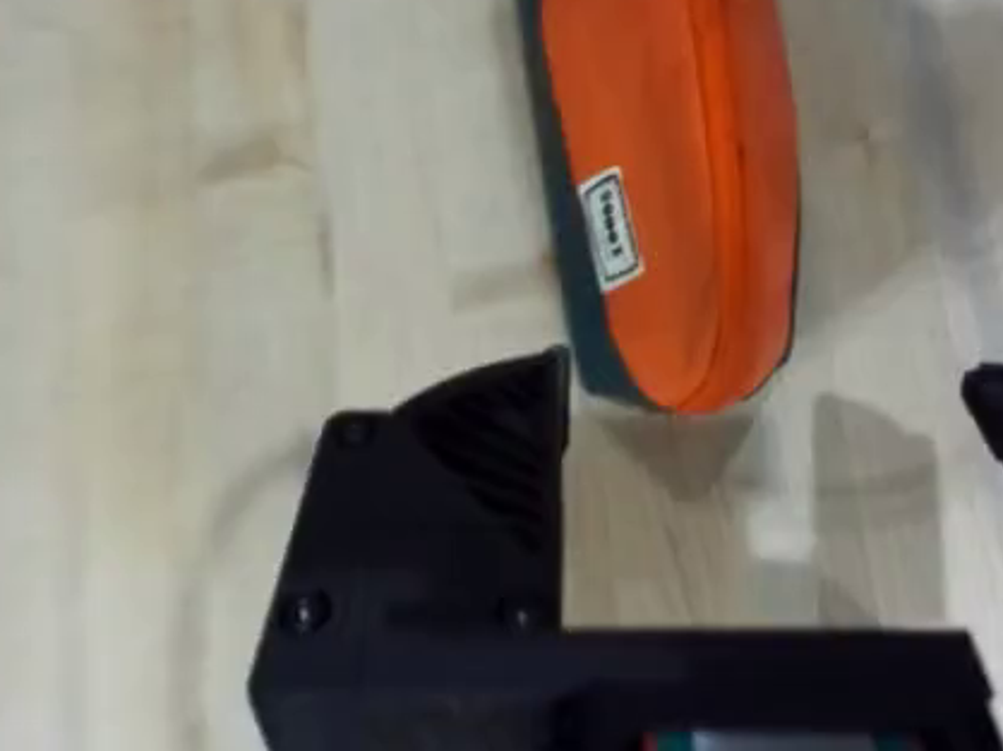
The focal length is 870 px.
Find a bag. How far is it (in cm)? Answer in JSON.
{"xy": [658, 68], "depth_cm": 26.0}
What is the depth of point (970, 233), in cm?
33.3
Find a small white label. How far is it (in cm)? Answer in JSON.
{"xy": [615, 248], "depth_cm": 28.1}
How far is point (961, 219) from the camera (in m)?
0.33
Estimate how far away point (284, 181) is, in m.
0.34
